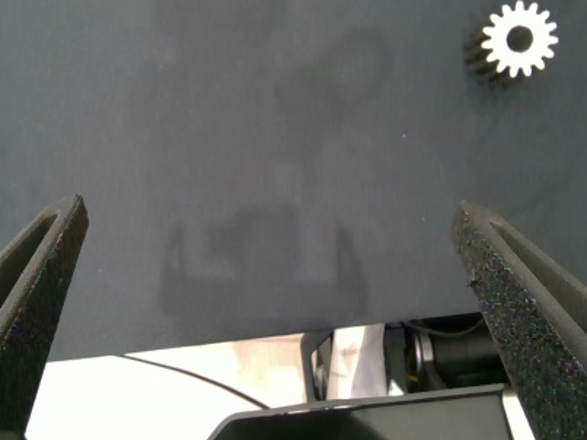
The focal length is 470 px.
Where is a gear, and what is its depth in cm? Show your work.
Pixel: (513, 44)
Edge pixels: (489, 26), (544, 62)
Apparent size = √((544 − 489)² + (62 − 26)²) = 66 px
True size ≈ 3.8 cm
Distance = focal length × true size / apparent size = 470 × 3.8 / 66 = 27.1 cm
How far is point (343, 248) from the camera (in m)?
0.30
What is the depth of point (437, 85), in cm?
29.4
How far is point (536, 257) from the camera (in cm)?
10.1
